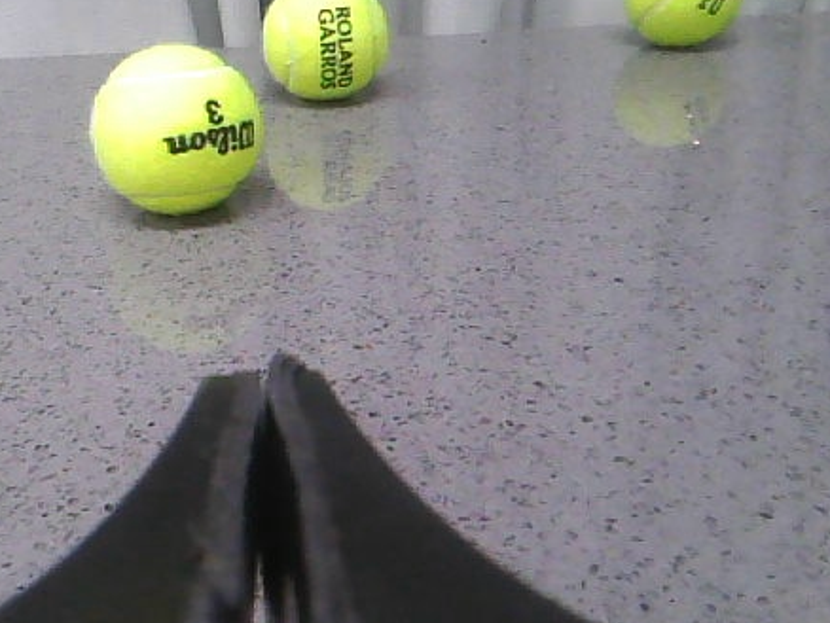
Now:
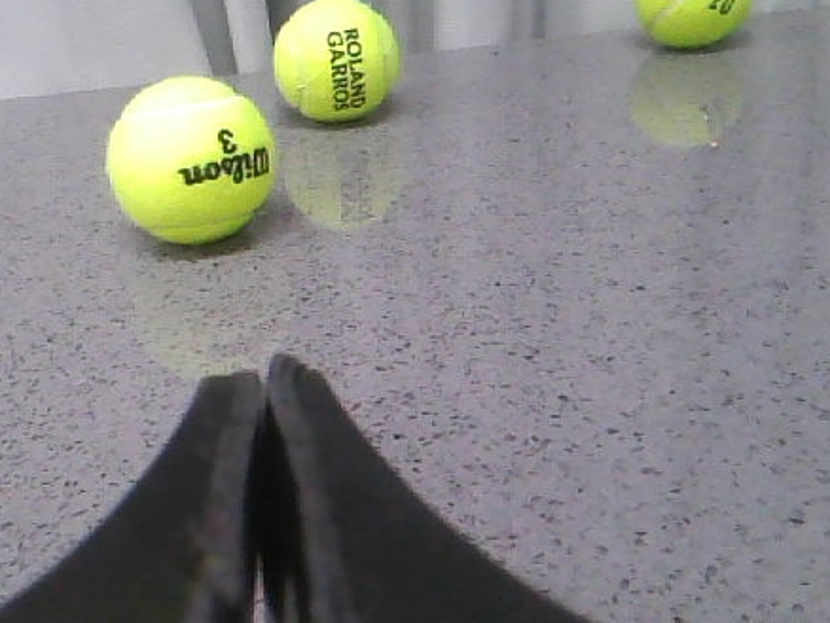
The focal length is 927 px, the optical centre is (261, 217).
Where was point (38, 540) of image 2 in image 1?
[6, 502]
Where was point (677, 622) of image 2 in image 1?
[644, 609]
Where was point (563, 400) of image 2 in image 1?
[539, 386]
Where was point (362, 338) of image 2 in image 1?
[341, 315]
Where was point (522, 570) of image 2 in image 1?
[493, 553]
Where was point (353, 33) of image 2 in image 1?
[344, 11]
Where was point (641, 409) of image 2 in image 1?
[615, 399]
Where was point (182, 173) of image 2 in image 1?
[167, 141]
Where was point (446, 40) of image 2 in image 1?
[435, 25]
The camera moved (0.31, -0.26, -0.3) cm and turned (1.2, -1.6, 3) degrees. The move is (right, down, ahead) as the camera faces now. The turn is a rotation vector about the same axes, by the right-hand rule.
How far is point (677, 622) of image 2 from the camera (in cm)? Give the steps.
In image 1: (644, 609)
Lens distortion: small
Without the rotation = (644, 609) rotated by (-1.2, 1.6, -3) degrees = (699, 615)
Shift in x = 699 - 677 = 22 px
Pixels from centre = 699 - 261 = 438 px
Depth = (focal length × move right - pixels from centre × move ahead) / shift = (927 × 0.31 - 438 × (-0.3)) / 22 = (287.37 - (-131.4)) / 22 = 418.77 / 22 = 19.0 cm
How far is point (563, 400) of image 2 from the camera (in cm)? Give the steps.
In image 1: (539, 386)
Lens distortion: small
Without the rotation = (539, 386) rotated by (-1.2, 1.6, -3) degrees = (578, 392)
Shift in x = 578 - 563 = 15 px
Pixels from centre = 578 - 261 = 317 px
Depth = (focal length × move right - pixels from centre × move ahead) / shift = (927 × 0.31 - 317 × (-0.3)) / 15 = (287.37 - (-95.1)) / 15 = 382.47 / 15 = 25.5 cm
